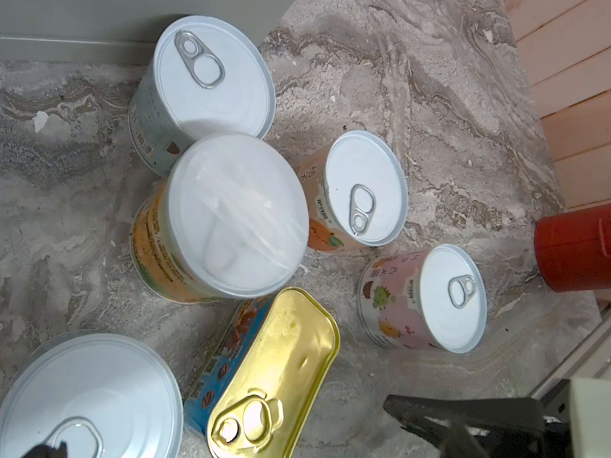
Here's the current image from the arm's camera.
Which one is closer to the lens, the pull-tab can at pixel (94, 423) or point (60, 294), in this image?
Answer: The pull-tab can at pixel (94, 423).
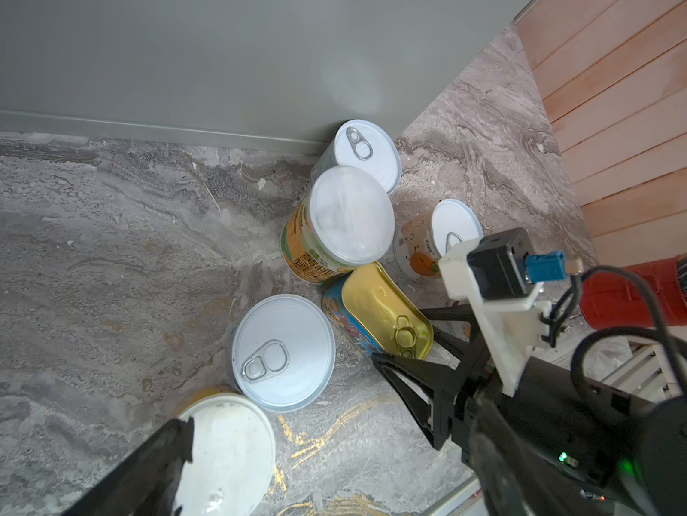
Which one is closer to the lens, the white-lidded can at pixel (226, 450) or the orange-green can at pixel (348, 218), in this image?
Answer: The white-lidded can.
